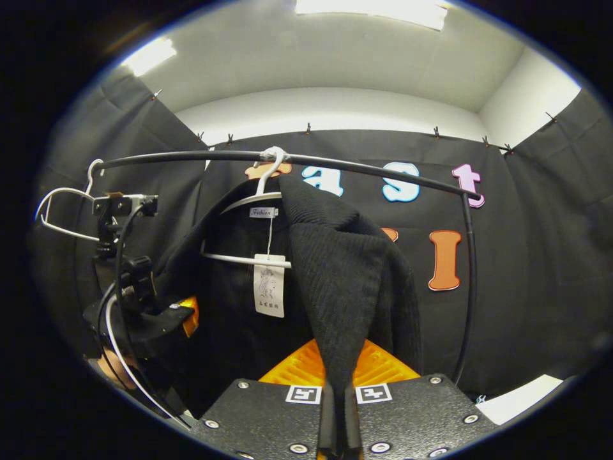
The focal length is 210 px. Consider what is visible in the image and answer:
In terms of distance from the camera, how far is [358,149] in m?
1.041

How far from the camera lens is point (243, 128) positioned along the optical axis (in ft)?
4.783

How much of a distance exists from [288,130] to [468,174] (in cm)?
117.9

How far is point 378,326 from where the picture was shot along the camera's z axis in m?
0.143

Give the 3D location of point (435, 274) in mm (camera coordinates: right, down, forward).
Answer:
(587, 232, 778)

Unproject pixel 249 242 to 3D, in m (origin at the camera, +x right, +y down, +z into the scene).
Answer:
(-0.088, 0.021, 0.306)

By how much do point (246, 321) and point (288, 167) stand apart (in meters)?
1.025

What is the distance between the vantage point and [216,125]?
1.548 m

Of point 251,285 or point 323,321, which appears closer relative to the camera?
point 323,321

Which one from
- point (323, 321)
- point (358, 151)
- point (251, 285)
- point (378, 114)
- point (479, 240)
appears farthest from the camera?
point (378, 114)

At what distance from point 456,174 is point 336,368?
1167mm

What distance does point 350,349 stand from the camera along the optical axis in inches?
3.51

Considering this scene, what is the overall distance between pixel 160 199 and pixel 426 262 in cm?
140.7

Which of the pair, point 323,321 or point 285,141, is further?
point 285,141

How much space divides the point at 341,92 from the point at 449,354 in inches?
95.13

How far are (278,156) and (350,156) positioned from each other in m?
0.847

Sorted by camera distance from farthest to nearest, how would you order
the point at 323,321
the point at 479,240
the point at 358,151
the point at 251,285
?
1. the point at 358,151
2. the point at 479,240
3. the point at 251,285
4. the point at 323,321

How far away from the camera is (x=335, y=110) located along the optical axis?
4.808 feet

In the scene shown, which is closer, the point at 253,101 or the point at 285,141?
the point at 285,141

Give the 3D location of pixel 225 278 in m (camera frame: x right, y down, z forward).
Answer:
(-0.134, 0.088, 0.308)

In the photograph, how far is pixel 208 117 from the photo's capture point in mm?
1627

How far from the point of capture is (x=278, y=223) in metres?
0.290

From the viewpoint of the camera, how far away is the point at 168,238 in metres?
0.962
